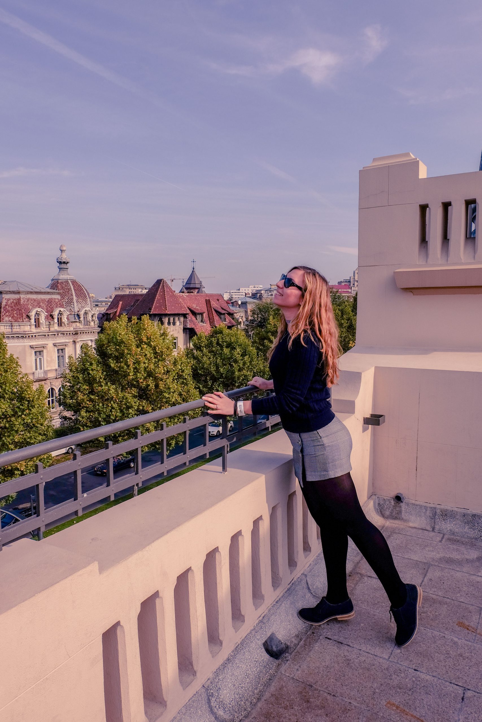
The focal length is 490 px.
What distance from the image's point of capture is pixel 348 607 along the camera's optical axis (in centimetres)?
335

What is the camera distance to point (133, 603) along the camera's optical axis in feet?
7.06

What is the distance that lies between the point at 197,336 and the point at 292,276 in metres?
33.5

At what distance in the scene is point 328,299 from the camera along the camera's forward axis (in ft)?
9.61

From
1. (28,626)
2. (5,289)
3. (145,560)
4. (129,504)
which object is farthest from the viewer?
(5,289)

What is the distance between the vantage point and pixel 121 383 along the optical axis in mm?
26734

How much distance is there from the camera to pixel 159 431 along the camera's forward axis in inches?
103

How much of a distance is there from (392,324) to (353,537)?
3.30 m

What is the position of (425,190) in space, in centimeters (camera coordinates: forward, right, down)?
(525, 197, -182)

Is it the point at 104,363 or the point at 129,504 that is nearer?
the point at 129,504

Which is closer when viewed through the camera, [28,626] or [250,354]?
[28,626]

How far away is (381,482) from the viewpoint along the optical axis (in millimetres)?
5336

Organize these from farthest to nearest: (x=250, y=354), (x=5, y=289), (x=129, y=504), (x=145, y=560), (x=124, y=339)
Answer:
(x=5, y=289), (x=250, y=354), (x=124, y=339), (x=129, y=504), (x=145, y=560)

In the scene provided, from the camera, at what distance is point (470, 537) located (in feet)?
15.3

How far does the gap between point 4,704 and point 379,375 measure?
432cm

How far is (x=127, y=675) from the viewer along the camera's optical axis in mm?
2131

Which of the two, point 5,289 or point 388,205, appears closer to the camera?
point 388,205

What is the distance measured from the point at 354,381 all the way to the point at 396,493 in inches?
53.8

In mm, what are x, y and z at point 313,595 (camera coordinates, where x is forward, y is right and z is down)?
(3619, 533, 1723)

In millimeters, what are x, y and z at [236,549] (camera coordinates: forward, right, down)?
(2988, -29, 1142)

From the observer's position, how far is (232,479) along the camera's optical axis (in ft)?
10.2

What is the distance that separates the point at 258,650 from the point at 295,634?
1.14ft

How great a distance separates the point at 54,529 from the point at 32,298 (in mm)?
34464
